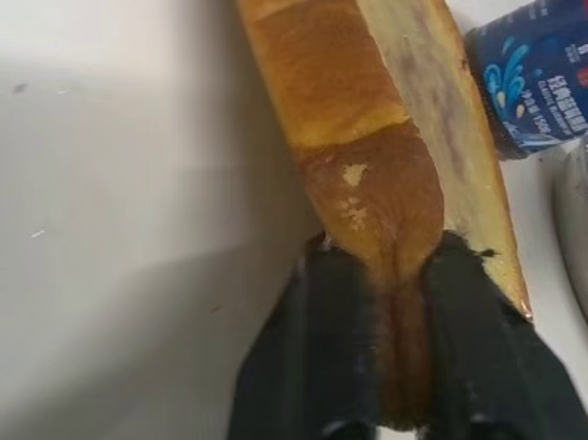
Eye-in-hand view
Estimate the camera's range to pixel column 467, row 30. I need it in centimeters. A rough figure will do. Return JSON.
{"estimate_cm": 27}
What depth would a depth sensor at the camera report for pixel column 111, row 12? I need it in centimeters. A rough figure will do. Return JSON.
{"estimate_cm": 10}
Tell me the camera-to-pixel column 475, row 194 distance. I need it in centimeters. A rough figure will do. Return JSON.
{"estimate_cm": 14}
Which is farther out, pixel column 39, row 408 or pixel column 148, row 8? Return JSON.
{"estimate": "pixel column 148, row 8"}
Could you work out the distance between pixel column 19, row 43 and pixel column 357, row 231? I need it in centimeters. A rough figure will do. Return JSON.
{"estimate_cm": 6}
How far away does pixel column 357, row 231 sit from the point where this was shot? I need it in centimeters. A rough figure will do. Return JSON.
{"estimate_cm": 8}
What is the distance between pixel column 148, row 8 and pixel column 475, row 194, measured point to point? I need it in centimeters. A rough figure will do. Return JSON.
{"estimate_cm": 8}
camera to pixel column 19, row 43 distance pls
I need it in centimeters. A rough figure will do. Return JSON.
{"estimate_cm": 8}
